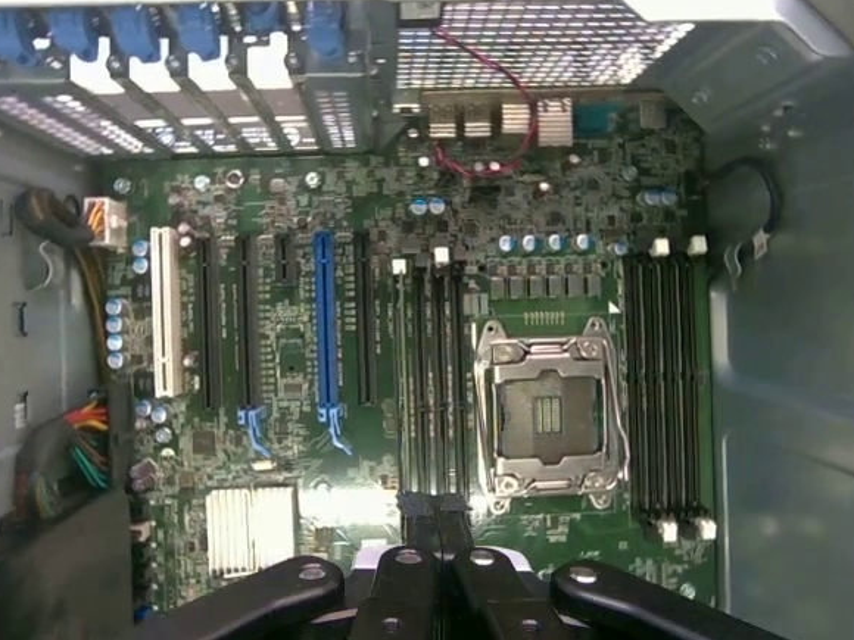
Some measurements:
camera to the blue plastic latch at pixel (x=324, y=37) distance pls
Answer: 0.189 m
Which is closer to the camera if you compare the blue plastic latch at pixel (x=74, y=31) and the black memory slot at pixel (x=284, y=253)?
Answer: the blue plastic latch
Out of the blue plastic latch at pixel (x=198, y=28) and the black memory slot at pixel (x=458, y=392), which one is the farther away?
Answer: the black memory slot
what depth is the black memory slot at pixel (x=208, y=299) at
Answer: 0.302 m
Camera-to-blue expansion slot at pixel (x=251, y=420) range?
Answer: 0.294 m
